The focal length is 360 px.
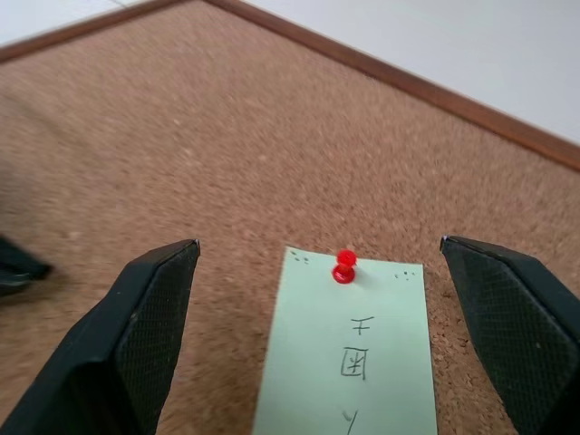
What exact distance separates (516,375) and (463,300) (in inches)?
0.90

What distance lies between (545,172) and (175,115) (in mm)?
183

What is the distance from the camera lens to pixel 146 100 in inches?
7.59

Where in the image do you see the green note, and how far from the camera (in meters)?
[350,362], 0.109 meters

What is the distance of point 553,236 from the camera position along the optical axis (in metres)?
0.141

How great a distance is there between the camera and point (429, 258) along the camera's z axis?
133mm

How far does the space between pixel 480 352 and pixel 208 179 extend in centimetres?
11.8

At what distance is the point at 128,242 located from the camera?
13.5 cm

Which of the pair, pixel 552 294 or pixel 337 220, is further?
pixel 337 220

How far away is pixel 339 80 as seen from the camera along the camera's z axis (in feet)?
0.685

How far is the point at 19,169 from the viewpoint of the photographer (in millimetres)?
159

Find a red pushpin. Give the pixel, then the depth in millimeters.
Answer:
(344, 266), 118 millimeters

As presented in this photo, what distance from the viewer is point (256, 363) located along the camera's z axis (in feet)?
0.355

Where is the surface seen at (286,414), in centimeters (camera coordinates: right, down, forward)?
(0.0, 5.5, 10.0)

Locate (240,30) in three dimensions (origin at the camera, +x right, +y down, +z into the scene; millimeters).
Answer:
(-32, -134, 248)

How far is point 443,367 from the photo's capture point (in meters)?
0.109

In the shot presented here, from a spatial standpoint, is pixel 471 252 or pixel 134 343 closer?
pixel 134 343

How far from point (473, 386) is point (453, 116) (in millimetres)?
139

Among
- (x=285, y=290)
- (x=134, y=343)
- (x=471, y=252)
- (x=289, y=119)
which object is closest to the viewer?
(x=134, y=343)
